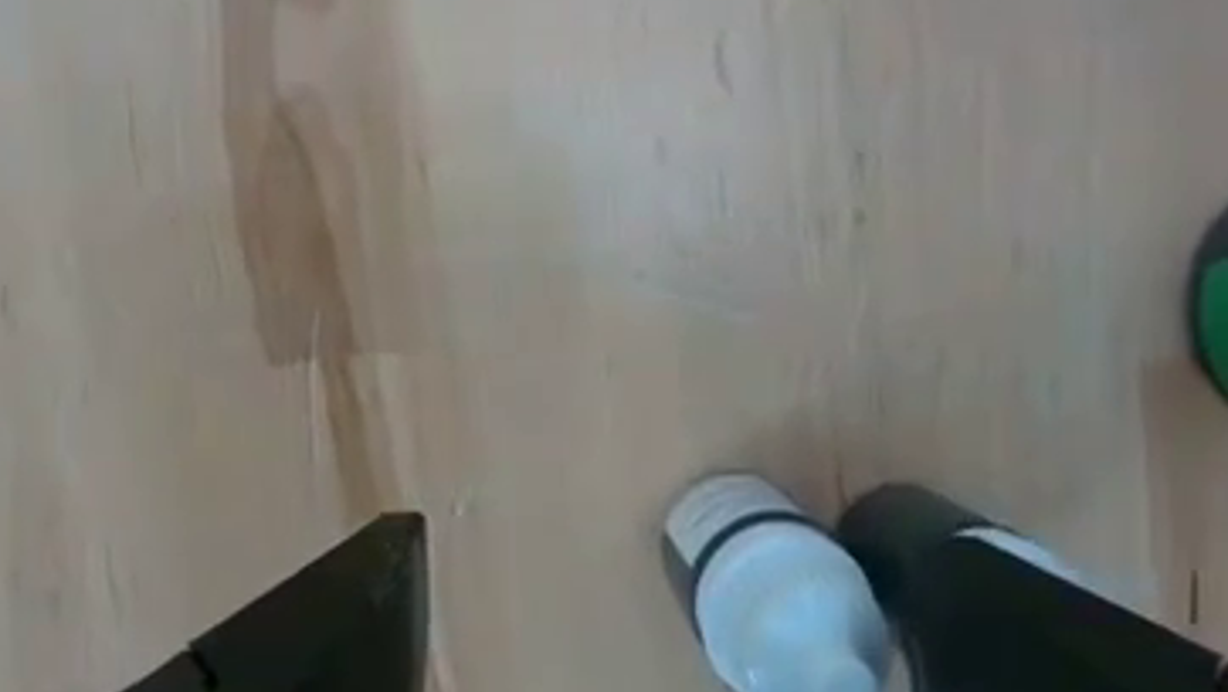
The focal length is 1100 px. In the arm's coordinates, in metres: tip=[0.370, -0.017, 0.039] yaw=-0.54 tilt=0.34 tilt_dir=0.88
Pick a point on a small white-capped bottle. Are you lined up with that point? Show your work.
Small white-capped bottle: at (768, 585)
Spot straight below the gripper: (669, 554)
Gap right in the image ≈ 0.008 m
Gap up in the image ≈ -0.001 m
Image right, in the arm's axes = (cos(yaw), sin(yaw)) = (cos(-0.54), sin(-0.54)) = (0.858, -0.514)
Image up, in the arm's axes = (-sin(yaw), cos(yaw)) = (0.514, 0.858)
Move = gap right * image right + gap up * image up = 0.008 * (0.858, -0.514) + (-0.001) * (0.514, 0.858) = (0.006, -0.005) m
Goal = tip + move = (0.370, -0.017) + (0.006, -0.005) = (0.376, -0.022) m
Distance to move = sqrt(0.006^2 + (-0.005)^2) = 0.008 m
Lined up (within 0.02 m)? 0.008 < 0.02, so yes
